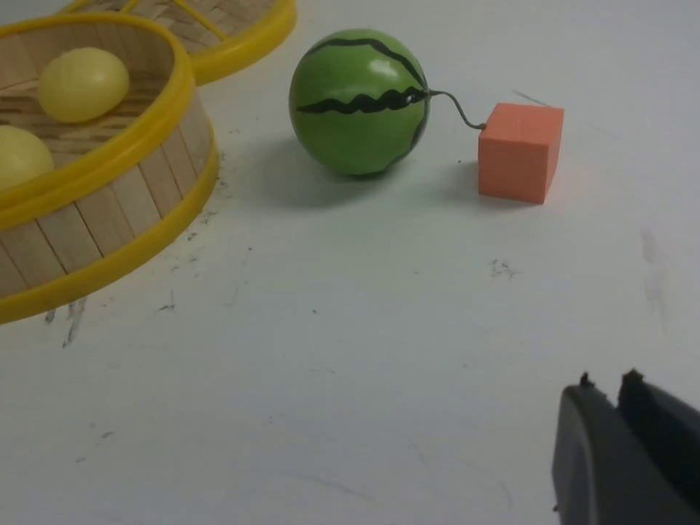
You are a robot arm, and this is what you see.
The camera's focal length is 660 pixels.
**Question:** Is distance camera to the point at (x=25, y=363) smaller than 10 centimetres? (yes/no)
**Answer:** No

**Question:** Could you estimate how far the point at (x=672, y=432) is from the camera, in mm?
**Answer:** 93 millimetres

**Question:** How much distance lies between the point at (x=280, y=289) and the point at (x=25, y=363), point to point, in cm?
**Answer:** 12.4 centimetres

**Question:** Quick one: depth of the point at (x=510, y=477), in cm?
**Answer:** 24.0 centimetres

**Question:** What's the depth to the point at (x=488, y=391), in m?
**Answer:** 0.267 metres

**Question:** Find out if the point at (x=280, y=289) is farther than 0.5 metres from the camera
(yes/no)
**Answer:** No

